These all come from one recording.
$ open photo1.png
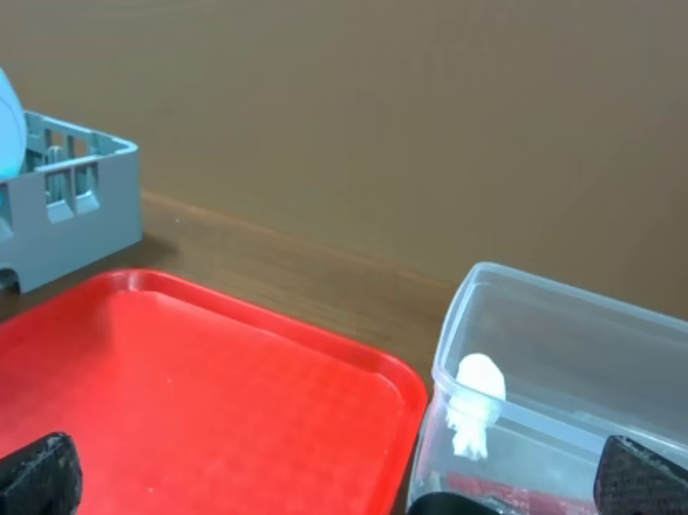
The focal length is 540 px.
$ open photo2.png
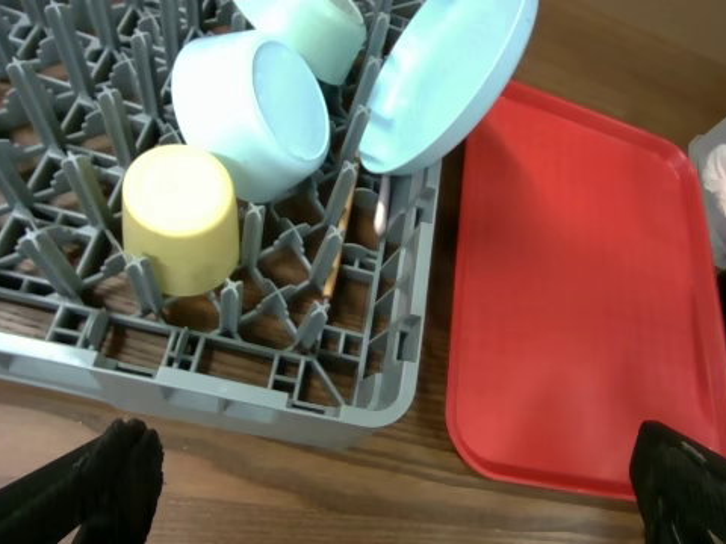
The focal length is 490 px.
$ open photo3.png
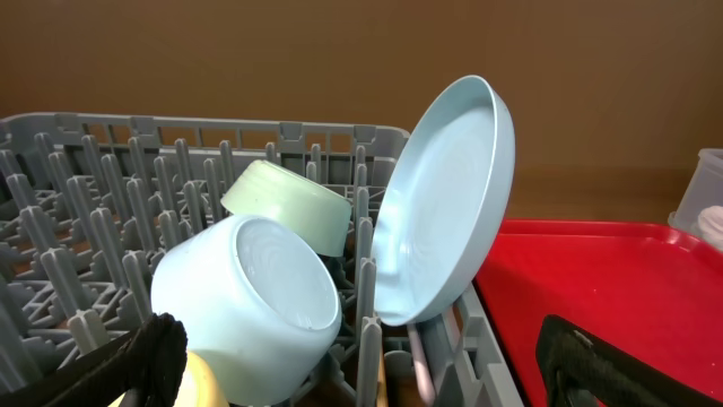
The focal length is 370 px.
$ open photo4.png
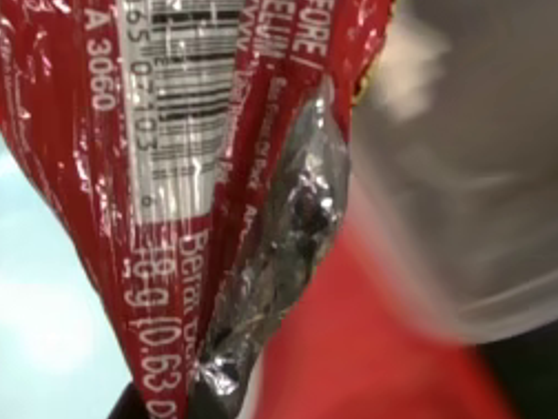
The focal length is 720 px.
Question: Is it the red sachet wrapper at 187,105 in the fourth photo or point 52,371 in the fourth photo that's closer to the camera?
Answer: The closer one is the red sachet wrapper at 187,105 in the fourth photo.

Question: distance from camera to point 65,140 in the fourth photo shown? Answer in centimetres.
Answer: Somewhere near 8 cm.

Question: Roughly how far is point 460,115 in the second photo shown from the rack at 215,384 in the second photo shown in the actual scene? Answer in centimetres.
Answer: I'd say 21 cm.

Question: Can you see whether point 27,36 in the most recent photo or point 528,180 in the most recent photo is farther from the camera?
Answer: Point 528,180 in the most recent photo, I'd say.

